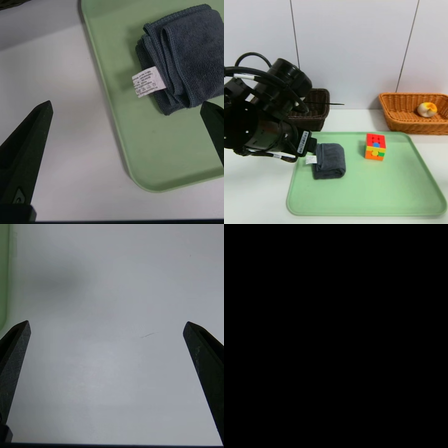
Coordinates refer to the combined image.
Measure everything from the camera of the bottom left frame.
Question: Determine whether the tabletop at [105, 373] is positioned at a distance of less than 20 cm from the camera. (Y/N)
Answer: N

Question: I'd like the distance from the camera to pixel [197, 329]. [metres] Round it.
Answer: 0.11 m

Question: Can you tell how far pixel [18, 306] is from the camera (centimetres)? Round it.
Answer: 26 cm

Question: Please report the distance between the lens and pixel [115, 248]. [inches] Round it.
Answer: 11 in

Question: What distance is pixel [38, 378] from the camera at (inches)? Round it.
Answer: 11 in

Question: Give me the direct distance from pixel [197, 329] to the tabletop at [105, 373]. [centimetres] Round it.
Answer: 20 cm

